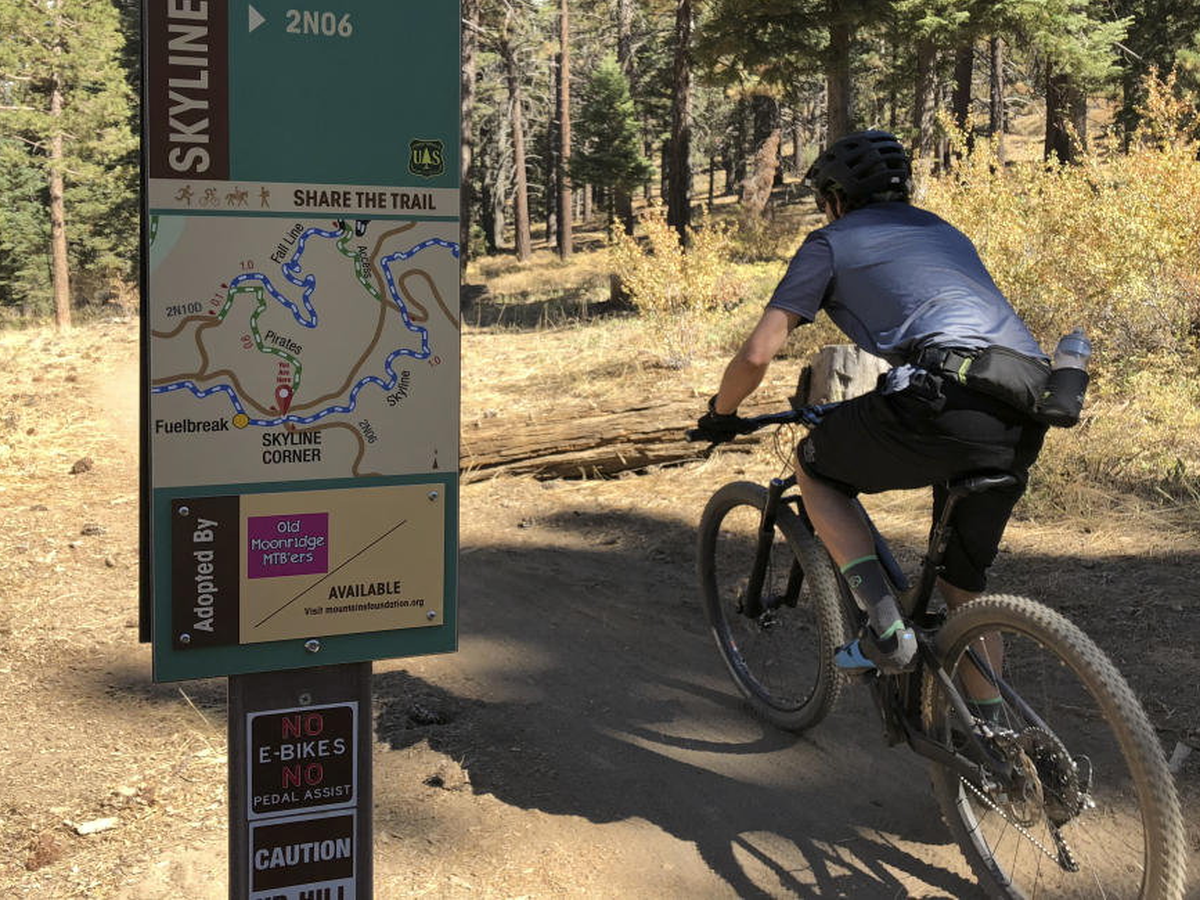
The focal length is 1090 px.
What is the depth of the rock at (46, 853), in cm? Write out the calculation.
Edges: (42, 832), (42, 867)
Physical span ~ 10.8 cm
Span in pixels = 867 - 832 = 35 px
Depth = focal length * physical span / span in pixels = 1090 * 10.8 / 35 = 336.3 cm
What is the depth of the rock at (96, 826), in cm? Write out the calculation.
Edges: (74, 832), (119, 819)
Physical span ~ 15.1 cm
Span in pixels = sqrt((119 - 74)**2 + (832 - 819)**2) = 47 px
Depth = focal length * physical span / span in pixels = 1090 * 15.1 / 47 = 350.2 cm
